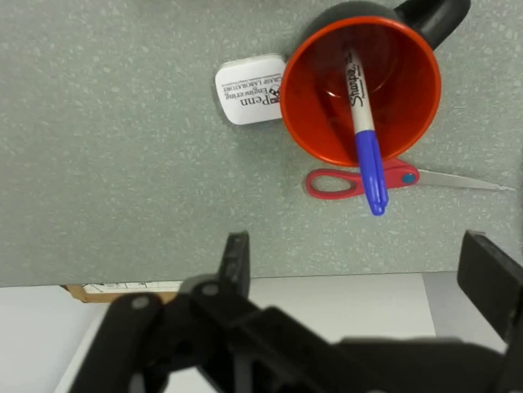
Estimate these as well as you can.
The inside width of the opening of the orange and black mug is 82 mm.
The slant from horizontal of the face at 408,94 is 81 degrees.
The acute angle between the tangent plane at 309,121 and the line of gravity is 5 degrees.
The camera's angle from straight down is 38 degrees.
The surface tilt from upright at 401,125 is 7 degrees.
